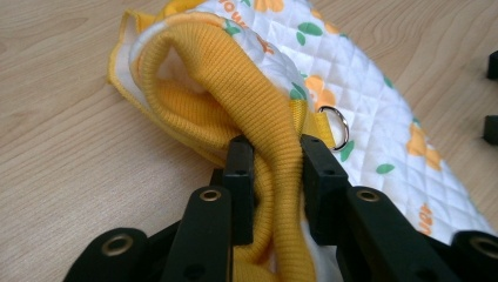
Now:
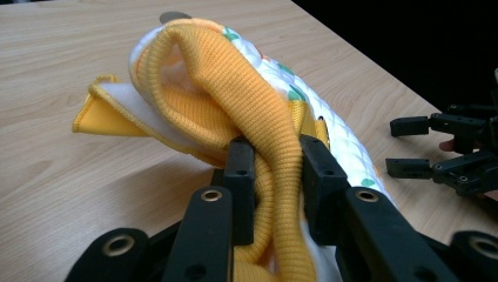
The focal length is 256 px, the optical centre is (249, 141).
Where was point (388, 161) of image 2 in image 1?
[488, 119]
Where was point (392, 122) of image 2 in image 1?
[494, 56]
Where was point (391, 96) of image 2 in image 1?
[483, 17]
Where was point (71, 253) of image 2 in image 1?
out of view
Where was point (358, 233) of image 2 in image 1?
on the gripper
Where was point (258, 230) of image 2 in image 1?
moved
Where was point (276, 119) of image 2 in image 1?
moved
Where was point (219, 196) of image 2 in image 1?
on the gripper
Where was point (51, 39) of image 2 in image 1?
out of view
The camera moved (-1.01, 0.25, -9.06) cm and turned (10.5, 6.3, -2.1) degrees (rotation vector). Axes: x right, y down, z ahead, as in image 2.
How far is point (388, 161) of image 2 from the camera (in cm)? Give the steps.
Same point in image 1: (488, 119)
Lens distortion: small
Corrected for the turn = (488, 119) rotated by (-10.5, -6.3, 2.1) degrees = (441, 174)
Disparity in x = 441 - 388 = 53 px
Pixels from centre = 441 - 249 = 192 px
Depth = (focal length · move right - pixels from centre · move ahead) / disparity = (256 · (-1.01) - 192 · (-9.06)) / 53 = (-258.56 - (-1739.52)) / 53 = 1480.96 / 53 = 27.9 cm
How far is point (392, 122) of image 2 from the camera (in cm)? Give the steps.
Same point in image 1: (494, 56)
Lens distortion: small
Corrected for the turn = (494, 56) rotated by (-10.5, -6.3, 2.1) degrees = (439, 118)
Disparity in x = 439 - 392 = 47 px
Pixels from centre = 439 - 249 = 190 px
Depth = (focal length · move right - pixels from centre · move ahead) / disparity = (256 · (-1.01) - 190 · (-9.06)) / 47 = (-258.56 - (-1721.4)) / 47 = 1462.84 / 47 = 31.1 cm
